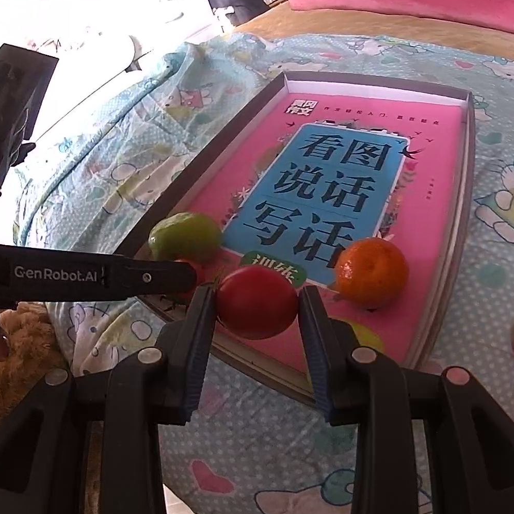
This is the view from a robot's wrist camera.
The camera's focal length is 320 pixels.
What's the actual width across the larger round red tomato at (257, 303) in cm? My estimate is 3.0 cm.
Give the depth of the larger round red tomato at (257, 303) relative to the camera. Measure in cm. The larger round red tomato at (257, 303) sits about 11.0 cm away.
